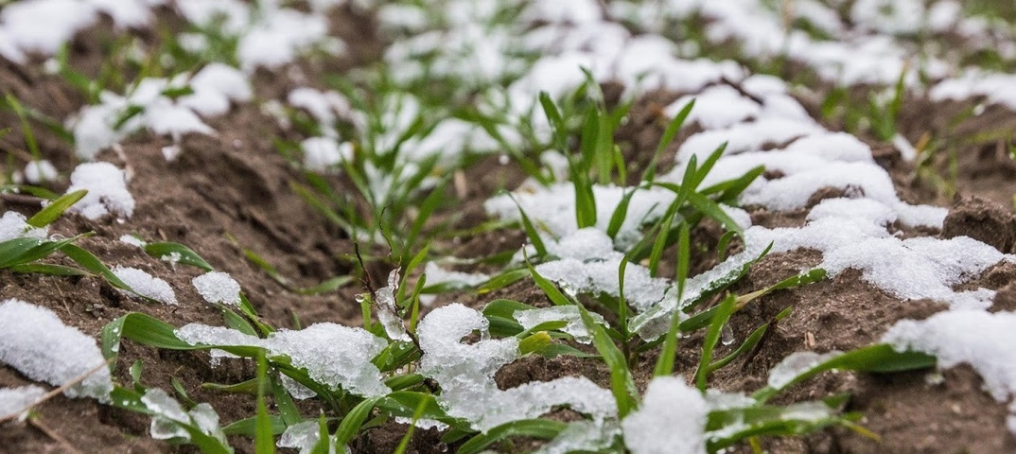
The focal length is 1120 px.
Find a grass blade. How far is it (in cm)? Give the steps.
Location: (674, 319)
Endpoints: (664, 375), (687, 225)
Apparent size = sqrt((687 - 664)^2 + (375 - 225)^2) = 152 px
Physical size ≈ 4.8 cm
Depth = focal length * physical size / apparent size = 1120 * 4.8 / 152 = 35.4 cm
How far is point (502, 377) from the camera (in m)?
0.398
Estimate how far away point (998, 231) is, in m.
0.428
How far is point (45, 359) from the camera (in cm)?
36.8
